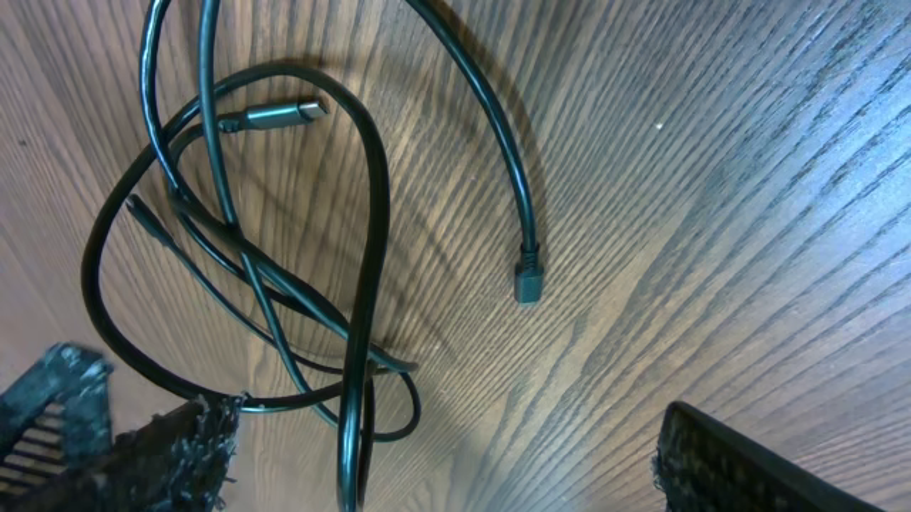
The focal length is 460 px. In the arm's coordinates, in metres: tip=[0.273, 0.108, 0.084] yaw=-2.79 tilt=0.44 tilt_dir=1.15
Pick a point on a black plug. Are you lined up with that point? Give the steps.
Black plug: at (530, 270)
Spot straight below the gripper: (528, 207)
Gap right in the picture ~ 0.004 m
Gap up in the picture ~ -0.031 m
Picture right, in the arm's axes = (cos(yaw), sin(yaw)) = (cos(-2.79), sin(-2.79)) = (-0.939, -0.344)
Picture up, in the arm's axes = (-sin(yaw), cos(yaw)) = (0.344, -0.939)
Move = gap right * picture right + gap up * picture up = 0.004 * (-0.939, -0.344) + (-0.031) * (0.344, -0.939) = (-0.014, 0.028) m
Goal = tip + move = (0.273, 0.108) + (-0.014, 0.028) = (0.259, 0.136) m
Length of the move = sqrt((-0.014)**2 + 0.028**2) = 0.031 m
Lined up (within 0.02 m)? 0.031 >= 0.02, so no
